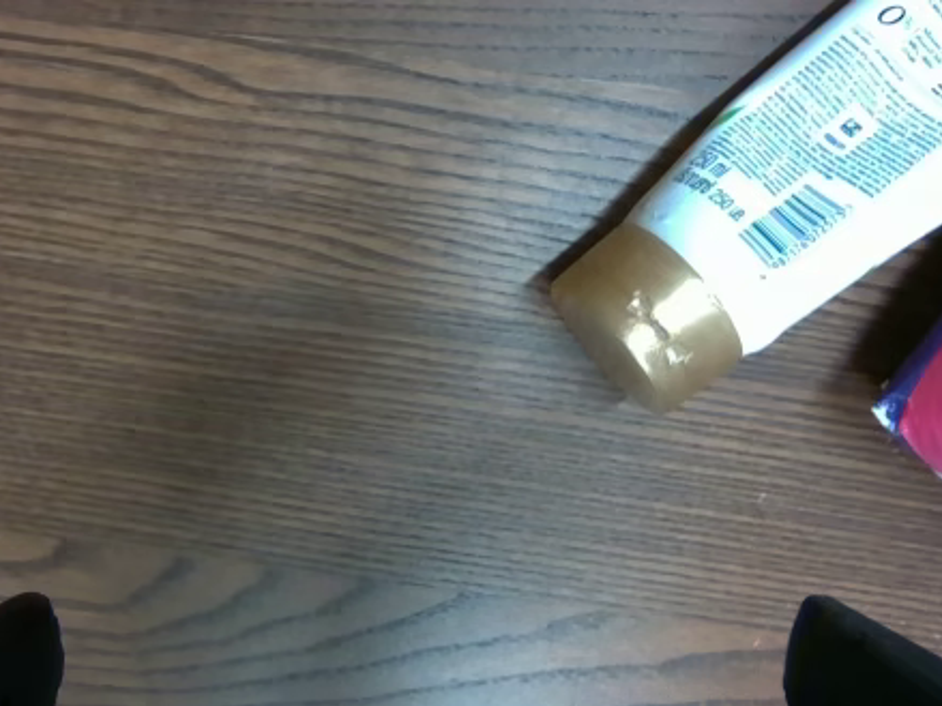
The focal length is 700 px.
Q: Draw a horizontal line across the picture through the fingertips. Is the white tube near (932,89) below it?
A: No.
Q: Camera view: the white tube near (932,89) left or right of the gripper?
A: In the photo, the white tube near (932,89) is found to the right of the gripper.
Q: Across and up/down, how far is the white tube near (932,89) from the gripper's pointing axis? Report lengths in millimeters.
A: In the gripper's own frame, pointing the fingers straight at the white tube near (932,89) calls for a shift of 129 millimeters to the right and 64 millimeters up.
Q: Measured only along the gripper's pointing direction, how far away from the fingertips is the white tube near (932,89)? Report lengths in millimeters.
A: Counting only the direction the gripper points, the white tube near (932,89) is ahead of the jaw tips by 115 millimeters.
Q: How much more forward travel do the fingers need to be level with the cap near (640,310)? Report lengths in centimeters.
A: The remaining forward travel before the fingers are even with the cap near (640,310) is 9.0 centimeters.
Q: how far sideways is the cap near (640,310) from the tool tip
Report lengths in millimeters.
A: Compared with the fingertips, the cap near (640,310) sits off to the side by 56 millimeters to the right.
